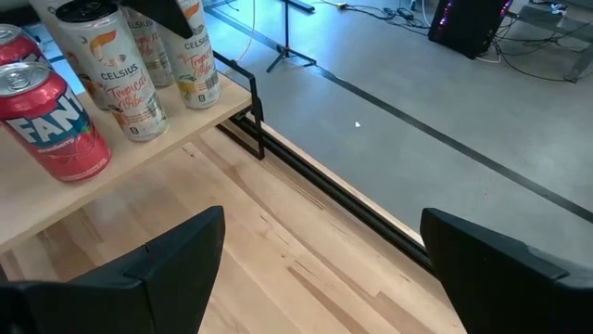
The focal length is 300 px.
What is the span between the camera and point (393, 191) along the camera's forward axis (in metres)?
1.60

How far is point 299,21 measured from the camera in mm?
2861

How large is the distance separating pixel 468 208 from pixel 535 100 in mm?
1222

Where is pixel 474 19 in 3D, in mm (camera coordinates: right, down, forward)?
(1360, -1166, 2343)

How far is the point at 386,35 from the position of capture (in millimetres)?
2716

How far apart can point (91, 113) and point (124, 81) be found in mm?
145

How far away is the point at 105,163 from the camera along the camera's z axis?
0.35m

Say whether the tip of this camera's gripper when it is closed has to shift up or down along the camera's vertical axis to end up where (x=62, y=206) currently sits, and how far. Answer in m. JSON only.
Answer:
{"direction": "down", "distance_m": 0.025}

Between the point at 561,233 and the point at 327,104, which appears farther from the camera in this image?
the point at 327,104

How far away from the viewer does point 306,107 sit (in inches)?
80.20

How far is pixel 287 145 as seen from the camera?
58.1cm

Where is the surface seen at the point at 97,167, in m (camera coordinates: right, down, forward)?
(-0.236, 0.001, 0.342)

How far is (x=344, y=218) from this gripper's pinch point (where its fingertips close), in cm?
39.1

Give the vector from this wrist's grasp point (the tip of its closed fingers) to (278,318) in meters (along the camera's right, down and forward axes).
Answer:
(-0.042, 0.181, 0.283)

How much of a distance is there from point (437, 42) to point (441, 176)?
62.06 inches

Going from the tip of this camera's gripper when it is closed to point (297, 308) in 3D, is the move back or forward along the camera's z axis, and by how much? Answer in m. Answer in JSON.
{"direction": "forward", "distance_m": 0.291}

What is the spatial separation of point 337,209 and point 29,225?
1.293ft

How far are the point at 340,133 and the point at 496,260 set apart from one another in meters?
1.83

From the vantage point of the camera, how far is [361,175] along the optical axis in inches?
65.57

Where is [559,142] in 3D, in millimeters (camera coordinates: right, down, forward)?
(1613, -153, 1864)

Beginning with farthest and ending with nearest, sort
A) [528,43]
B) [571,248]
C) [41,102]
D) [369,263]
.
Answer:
[528,43], [571,248], [369,263], [41,102]

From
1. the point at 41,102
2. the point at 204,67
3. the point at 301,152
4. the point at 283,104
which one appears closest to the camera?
the point at 41,102

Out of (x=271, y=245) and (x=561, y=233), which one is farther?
(x=561, y=233)

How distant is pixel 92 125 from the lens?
32.3cm

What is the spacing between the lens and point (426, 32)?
2.78m

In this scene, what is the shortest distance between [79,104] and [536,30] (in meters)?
3.65

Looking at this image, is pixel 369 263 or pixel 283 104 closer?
pixel 369 263
